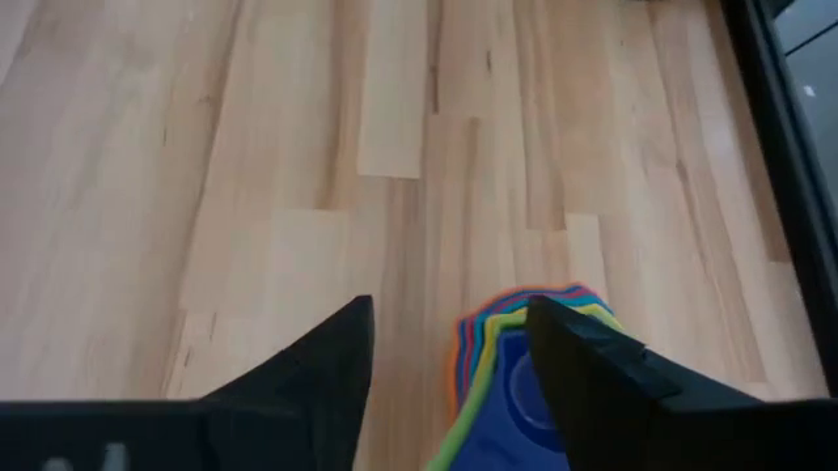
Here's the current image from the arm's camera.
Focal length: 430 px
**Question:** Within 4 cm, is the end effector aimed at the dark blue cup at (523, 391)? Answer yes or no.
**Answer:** no

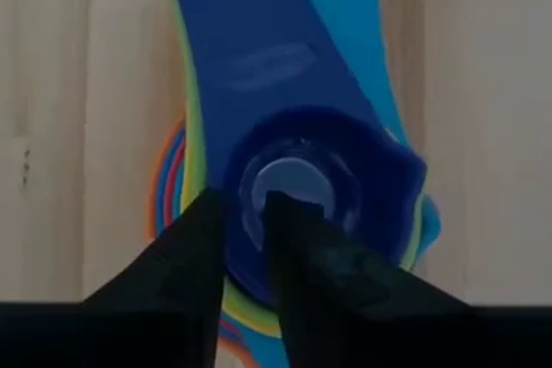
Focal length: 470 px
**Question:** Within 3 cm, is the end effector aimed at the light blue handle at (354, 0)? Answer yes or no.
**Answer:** no

